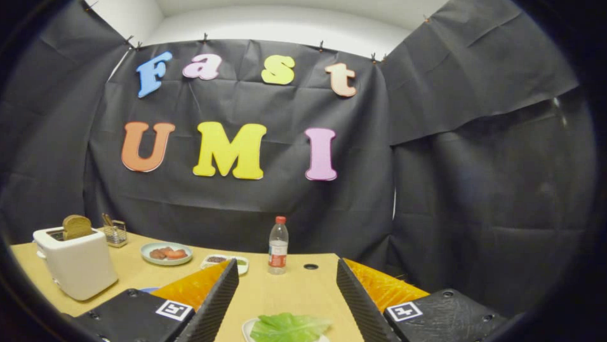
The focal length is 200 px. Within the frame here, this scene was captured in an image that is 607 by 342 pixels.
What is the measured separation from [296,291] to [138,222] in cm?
89.4

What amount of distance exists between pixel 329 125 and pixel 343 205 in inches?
19.66

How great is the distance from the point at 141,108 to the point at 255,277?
116.3 centimetres

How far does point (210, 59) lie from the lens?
98.2 centimetres

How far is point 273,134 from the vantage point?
3.402 ft

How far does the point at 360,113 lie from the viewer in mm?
1111

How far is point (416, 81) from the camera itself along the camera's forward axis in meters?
0.888

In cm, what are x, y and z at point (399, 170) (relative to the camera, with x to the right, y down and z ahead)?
(53.2, -0.1, 105.3)

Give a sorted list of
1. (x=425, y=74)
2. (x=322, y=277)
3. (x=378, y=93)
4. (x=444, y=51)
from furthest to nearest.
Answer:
(x=378, y=93) → (x=425, y=74) → (x=444, y=51) → (x=322, y=277)

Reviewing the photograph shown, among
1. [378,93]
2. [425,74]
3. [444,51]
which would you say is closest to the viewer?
[444,51]

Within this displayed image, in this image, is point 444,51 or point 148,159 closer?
point 444,51

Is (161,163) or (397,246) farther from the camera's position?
(397,246)

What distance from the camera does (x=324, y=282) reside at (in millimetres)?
531

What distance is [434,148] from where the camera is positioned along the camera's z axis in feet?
2.620

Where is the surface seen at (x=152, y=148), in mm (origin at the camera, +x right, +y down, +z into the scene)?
(-798, -136, 856)

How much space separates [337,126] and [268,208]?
0.616m

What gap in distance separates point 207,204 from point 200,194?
0.225 feet

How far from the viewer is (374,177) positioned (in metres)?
1.073

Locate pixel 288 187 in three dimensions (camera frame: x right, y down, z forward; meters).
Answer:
(-0.074, 0.092, 1.013)

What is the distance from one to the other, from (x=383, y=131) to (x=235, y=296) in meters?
1.141

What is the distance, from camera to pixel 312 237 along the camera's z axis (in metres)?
1.027

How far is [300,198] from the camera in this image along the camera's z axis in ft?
3.345

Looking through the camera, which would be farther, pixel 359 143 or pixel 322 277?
pixel 359 143
